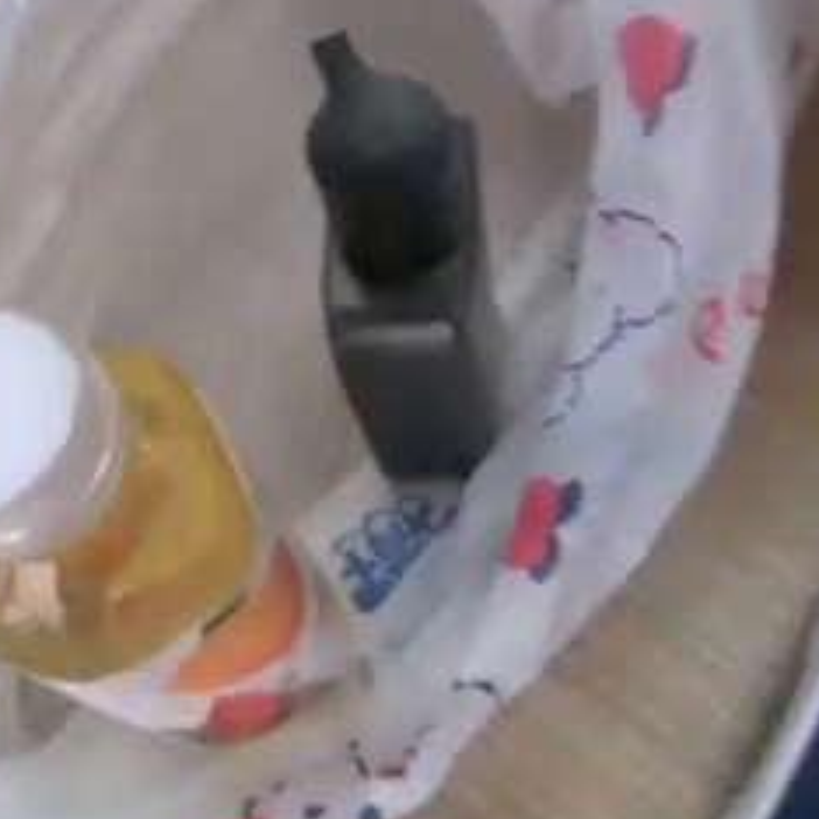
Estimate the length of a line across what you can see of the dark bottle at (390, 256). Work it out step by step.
Actual size ≈ 4.1 cm
Endpoints: (322, 264), (485, 246)
Size in pixels = √((485 − 322)² + (264 − 246)²) = 164 px
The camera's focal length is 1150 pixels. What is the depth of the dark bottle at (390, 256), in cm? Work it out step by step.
Depth = focal length × actual size ÷ size in pixels = 1150 × 4.1 ÷ 164 = 28.8 cm
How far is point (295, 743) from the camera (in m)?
0.30
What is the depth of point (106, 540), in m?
0.21
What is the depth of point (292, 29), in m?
0.39
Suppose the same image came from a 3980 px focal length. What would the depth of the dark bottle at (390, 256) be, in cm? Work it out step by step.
Depth = focal length × actual size ÷ size in pixels = 3980 × 4.1 ÷ 164 = 99.5 cm
